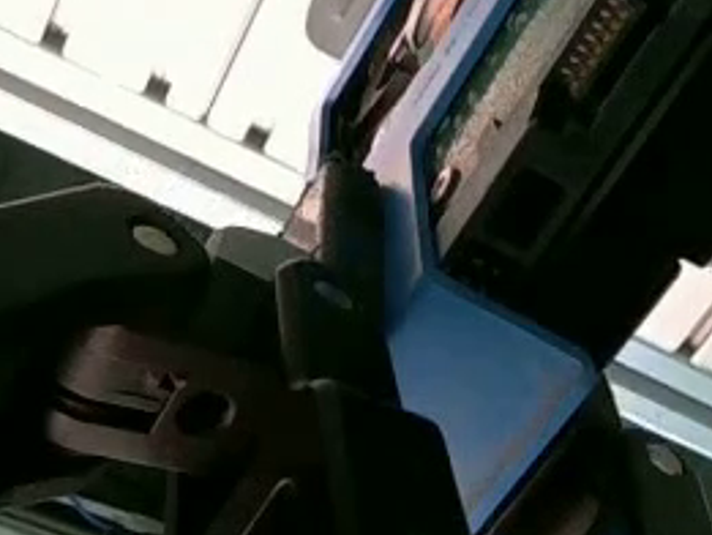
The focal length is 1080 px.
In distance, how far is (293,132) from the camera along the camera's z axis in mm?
409

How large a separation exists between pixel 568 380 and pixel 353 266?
0.096 feet

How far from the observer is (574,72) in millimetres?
121

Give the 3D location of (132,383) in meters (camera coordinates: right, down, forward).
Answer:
(-0.022, 0.011, 0.105)

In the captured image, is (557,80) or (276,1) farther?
(276,1)

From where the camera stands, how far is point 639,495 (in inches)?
4.49

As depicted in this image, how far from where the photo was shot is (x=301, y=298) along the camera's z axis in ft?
0.367

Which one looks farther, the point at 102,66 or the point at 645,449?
the point at 102,66

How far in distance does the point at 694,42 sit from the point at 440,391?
0.048m

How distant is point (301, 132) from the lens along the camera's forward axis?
40.9cm

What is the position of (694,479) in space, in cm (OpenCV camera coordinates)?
(4.0, 2.5, 12.5)

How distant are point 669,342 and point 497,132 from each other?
0.340 m

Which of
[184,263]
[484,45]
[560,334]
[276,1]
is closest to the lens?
[184,263]

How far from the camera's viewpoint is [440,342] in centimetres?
12.6

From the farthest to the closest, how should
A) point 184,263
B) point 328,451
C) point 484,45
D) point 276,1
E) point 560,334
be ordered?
point 276,1 → point 484,45 → point 560,334 → point 184,263 → point 328,451

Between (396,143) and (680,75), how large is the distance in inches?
2.22

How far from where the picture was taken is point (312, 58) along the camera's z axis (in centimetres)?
39.6

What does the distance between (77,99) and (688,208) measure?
32.0cm

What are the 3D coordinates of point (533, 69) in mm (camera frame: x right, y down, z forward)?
(21, -23, 129)

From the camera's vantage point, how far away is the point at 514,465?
13.2 cm

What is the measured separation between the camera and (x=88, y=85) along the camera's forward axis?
0.401 m

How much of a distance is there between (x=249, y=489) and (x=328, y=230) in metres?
0.049

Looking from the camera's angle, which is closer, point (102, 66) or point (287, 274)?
point (287, 274)
